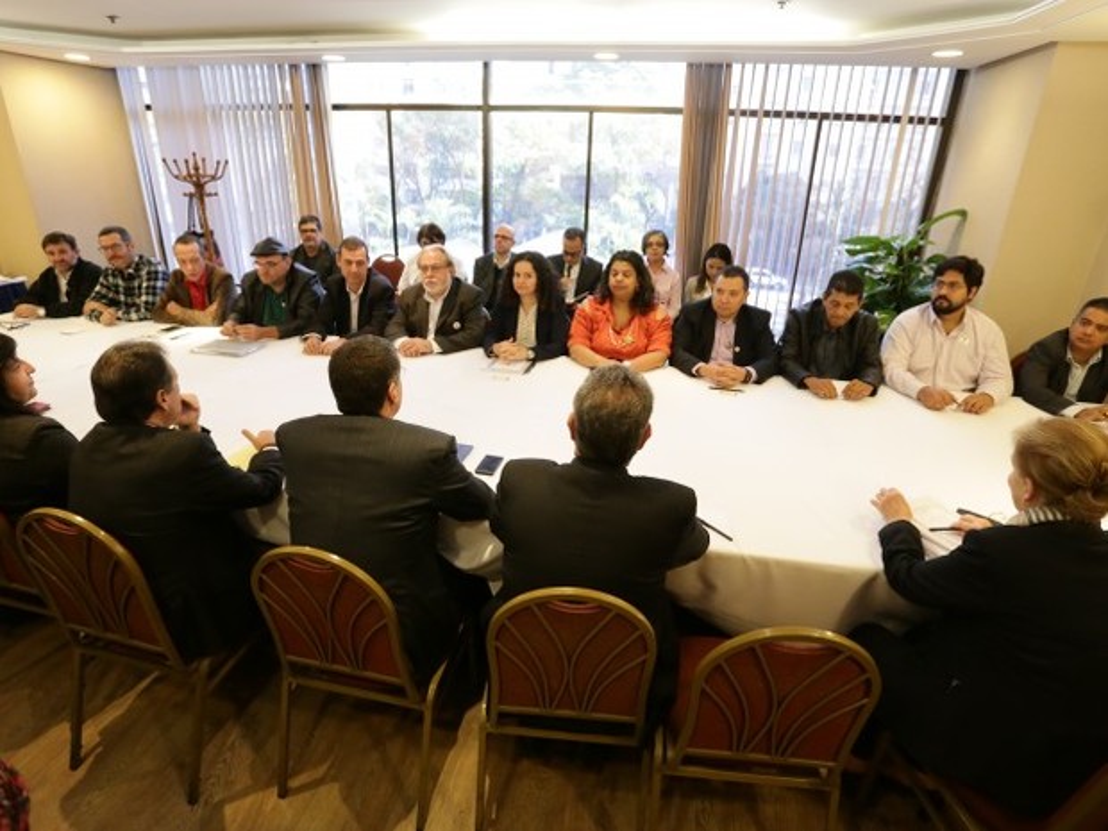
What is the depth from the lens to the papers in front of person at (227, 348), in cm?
285.2
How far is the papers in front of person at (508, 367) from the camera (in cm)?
268.6
